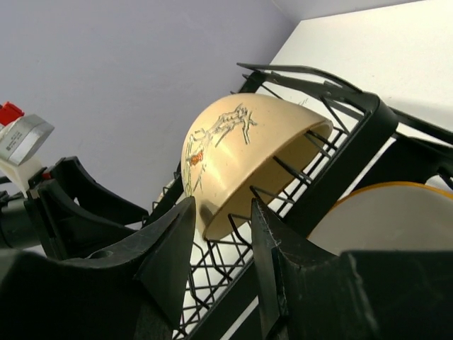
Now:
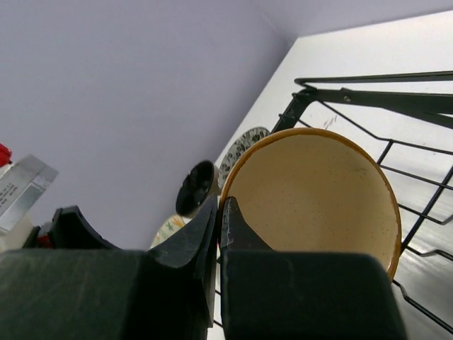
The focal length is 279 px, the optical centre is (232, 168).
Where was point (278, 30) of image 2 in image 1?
[285, 13]
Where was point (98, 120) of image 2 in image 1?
[118, 92]
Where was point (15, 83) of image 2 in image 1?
[53, 59]
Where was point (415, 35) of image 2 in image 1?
[383, 24]
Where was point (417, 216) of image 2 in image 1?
hidden
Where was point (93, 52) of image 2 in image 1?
[114, 33]
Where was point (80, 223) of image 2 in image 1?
[80, 168]
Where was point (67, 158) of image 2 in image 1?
[93, 124]
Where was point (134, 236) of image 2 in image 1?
[147, 196]
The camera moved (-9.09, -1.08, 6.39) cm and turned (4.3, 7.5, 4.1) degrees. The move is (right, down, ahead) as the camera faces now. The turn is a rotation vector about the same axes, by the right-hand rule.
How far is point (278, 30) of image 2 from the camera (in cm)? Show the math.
In image 1: (285, 13)
Lens distortion: small
Corrected for the turn = (285, 13) rotated by (-4.3, -7.5, -4.1) degrees = (237, 39)
Parallax in x = 237 - 278 = -41 px
Pixels from centre = 237 - 232 = 5 px
Depth = (focal length × move right - pixels from centre × move ahead) / parallax = (279 × (-9.09) - 5 × 6.39) / (-41) = (-2536.11 - 31.95) / (-41) = -2568.06 / (-41) = 62.6 cm
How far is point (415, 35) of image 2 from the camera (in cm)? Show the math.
In image 1: (383, 24)
Lens distortion: small
Corrected for the turn = (383, 24) rotated by (-4.3, -7.5, -4.1) degrees = (326, 48)
Parallax in x = 326 - 415 = -89 px
Pixels from centre = 326 - 232 = 94 px
Depth = (focal length × move right - pixels from centre × move ahead) / parallax = (279 × (-9.09) - 94 × 6.39) / (-89) = (-2536.11 - 600.66) / (-89) = -3136.77 / (-89) = 35.2 cm
